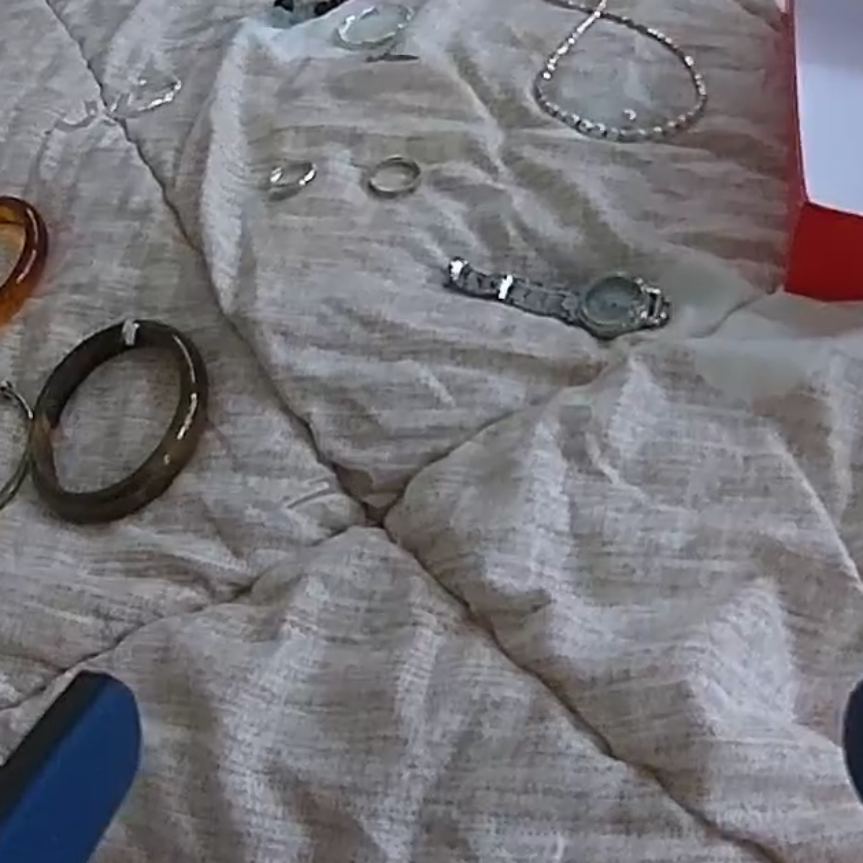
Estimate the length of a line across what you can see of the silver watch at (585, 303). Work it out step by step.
Actual size ≈ 6.9 cm
Edges: (455, 291), (669, 312)
Size in the image = √((669 − 455)² + (312 − 291)²) = 215 px
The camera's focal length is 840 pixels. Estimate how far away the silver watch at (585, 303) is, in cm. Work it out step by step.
Depth = focal length × actual size ÷ size in the image = 840 × 6.9 ÷ 215 = 27.0 cm
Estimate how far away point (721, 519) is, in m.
0.210
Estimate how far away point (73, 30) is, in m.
0.433
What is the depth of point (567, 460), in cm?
22.2
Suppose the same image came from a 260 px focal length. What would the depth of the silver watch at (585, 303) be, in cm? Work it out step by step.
Depth = focal length × actual size ÷ size in the image = 260 × 6.9 ÷ 215 = 8.3 cm
